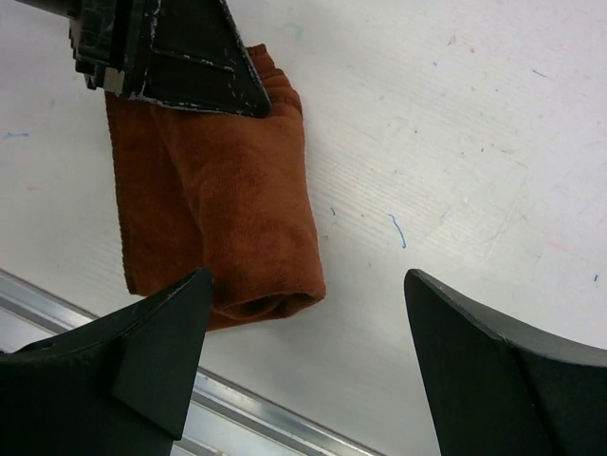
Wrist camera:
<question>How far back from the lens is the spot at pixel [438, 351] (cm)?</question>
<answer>11.3cm</answer>
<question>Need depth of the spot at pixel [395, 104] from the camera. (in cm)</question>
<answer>24.8cm</answer>
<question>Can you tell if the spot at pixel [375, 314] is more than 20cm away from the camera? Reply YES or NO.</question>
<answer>YES</answer>
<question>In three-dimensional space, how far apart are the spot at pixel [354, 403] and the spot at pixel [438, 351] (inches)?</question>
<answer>5.8in</answer>
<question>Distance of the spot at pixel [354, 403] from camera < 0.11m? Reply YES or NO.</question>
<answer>NO</answer>
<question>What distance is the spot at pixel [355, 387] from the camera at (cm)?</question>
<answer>24.1cm</answer>
